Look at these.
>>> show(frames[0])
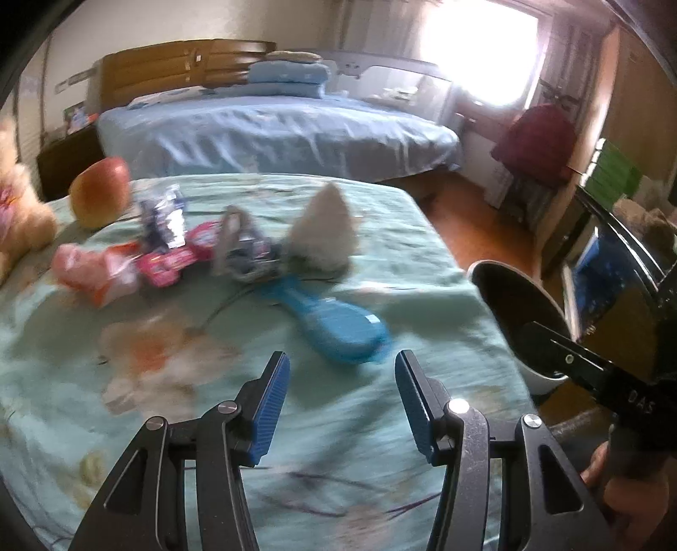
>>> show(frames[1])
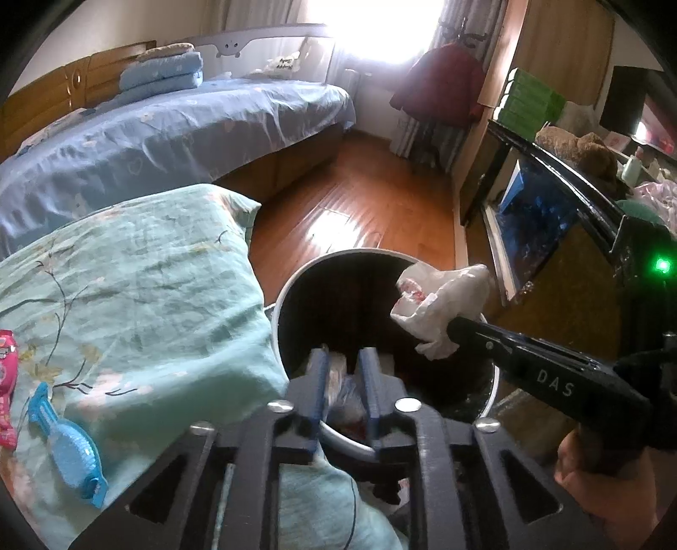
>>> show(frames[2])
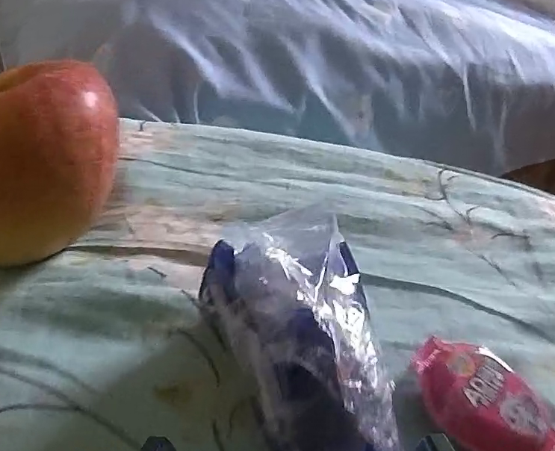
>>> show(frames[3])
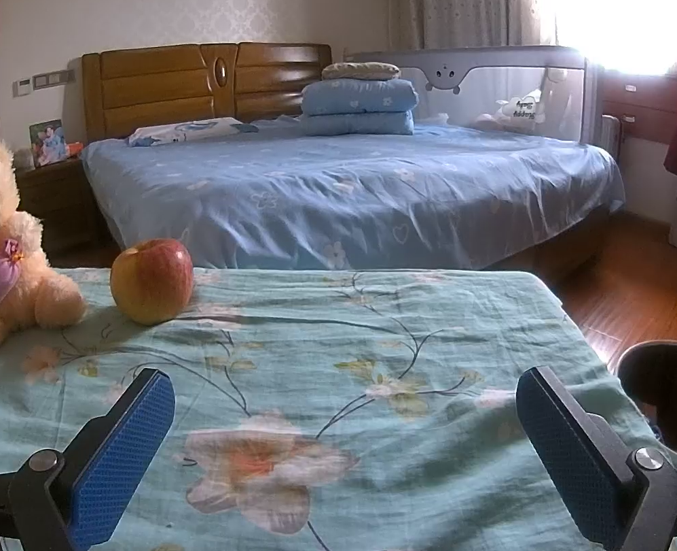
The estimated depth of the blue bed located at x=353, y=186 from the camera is 73.0cm.
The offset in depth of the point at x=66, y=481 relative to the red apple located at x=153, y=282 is -32.2cm.
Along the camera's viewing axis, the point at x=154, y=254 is 38.5cm out.
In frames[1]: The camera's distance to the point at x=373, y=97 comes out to 185.8cm.
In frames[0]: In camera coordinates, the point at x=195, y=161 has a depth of 36.2cm.
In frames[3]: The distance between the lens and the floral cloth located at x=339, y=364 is 34.6cm.
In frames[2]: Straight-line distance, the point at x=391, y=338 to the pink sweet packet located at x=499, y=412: 5.3cm.
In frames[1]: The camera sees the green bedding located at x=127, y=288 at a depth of 15.1cm.
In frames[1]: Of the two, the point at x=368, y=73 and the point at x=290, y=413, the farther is the point at x=368, y=73.
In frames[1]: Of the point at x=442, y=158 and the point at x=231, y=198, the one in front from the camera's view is the point at x=231, y=198.
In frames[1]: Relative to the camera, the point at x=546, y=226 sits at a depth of 46.7cm.
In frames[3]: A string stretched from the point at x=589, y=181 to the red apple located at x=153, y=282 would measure 142.7cm.
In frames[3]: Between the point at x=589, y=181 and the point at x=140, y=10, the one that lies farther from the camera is the point at x=140, y=10.
